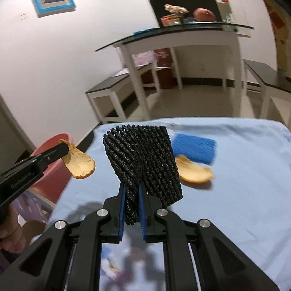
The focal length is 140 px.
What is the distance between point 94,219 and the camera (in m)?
0.07

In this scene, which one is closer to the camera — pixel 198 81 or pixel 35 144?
pixel 35 144

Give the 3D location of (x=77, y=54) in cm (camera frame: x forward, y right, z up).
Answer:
(92.3, -58.3, 82.3)

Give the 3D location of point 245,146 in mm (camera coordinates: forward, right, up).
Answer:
(219, 198, -1)

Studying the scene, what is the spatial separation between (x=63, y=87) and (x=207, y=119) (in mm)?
1081

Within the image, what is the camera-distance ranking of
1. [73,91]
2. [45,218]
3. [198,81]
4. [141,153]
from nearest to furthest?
[141,153], [45,218], [73,91], [198,81]

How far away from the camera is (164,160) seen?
14.1 cm

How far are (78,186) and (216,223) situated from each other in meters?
0.26

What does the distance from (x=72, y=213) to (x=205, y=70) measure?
1935mm

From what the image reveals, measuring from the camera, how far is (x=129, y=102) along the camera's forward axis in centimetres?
169.6

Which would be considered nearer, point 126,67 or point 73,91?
point 73,91

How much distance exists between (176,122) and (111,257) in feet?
0.95

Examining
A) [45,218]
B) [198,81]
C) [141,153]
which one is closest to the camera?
[141,153]

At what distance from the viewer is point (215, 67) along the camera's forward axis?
4.574 feet

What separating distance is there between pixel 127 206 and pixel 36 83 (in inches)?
42.42

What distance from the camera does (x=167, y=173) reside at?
13.6 centimetres

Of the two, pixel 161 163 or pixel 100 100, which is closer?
pixel 161 163

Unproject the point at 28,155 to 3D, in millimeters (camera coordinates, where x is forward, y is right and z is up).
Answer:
(1526, -1746, -129)

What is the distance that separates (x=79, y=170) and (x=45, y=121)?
946mm

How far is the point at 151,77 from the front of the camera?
5.577 ft

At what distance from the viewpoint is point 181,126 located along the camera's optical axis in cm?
29.4

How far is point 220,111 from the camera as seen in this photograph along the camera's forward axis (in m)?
1.15

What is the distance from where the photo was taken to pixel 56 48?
0.73 meters
